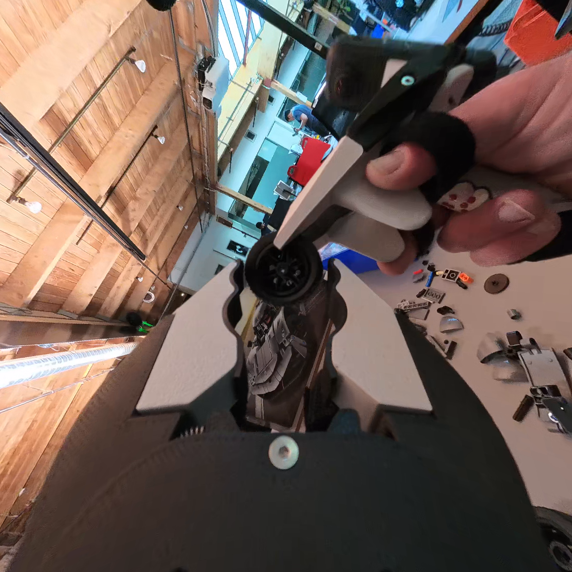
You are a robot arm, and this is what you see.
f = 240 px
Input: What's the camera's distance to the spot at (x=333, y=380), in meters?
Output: Somewhere near 0.070 m.
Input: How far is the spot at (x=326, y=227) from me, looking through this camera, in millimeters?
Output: It's 160 mm away.
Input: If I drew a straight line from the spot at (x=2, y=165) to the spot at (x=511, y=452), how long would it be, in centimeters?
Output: Somewhere around 370.6 cm.
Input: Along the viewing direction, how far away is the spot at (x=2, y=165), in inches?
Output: I'd estimate 88.0 in.
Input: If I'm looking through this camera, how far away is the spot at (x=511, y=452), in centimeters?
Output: Depth: 19.9 cm.
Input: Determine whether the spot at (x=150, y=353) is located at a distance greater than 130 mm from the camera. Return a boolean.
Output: false
